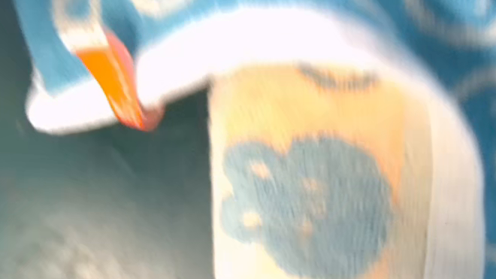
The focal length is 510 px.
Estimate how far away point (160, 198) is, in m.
0.191
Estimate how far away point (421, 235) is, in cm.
14.1
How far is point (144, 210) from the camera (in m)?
0.192
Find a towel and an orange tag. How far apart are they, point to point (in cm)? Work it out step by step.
Towel: at (478, 201), depth ≈ 13.5 cm
Orange tag: at (107, 61), depth ≈ 15.4 cm
Offset in the image plane ≈ 11.2 cm
Depth offset = 15.4 - 13.5 = 1.9 cm
Total distance = √(offset in the image plane² + depth offset²) = √(11.2² + 1.9²) = 11.4 cm
